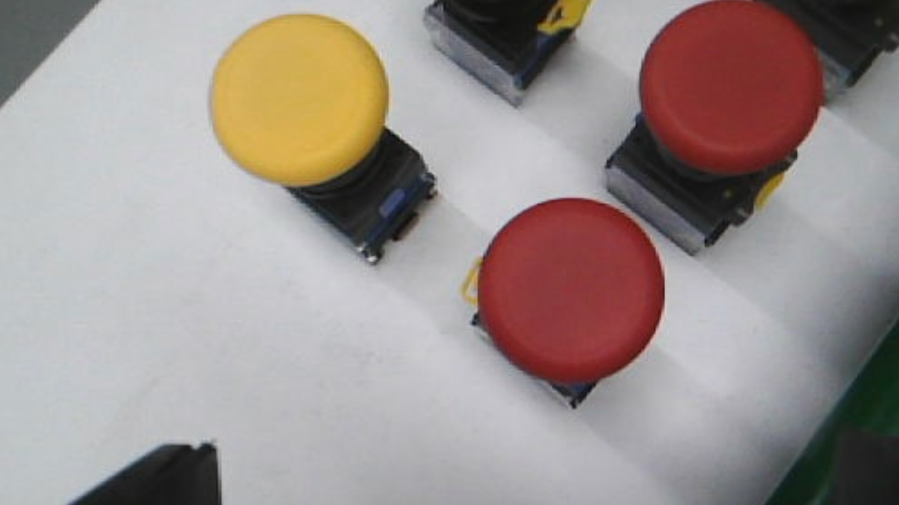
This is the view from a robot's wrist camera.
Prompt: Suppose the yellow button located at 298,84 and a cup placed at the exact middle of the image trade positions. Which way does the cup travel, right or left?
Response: left

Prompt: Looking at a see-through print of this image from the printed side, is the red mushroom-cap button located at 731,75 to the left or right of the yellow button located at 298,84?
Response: right

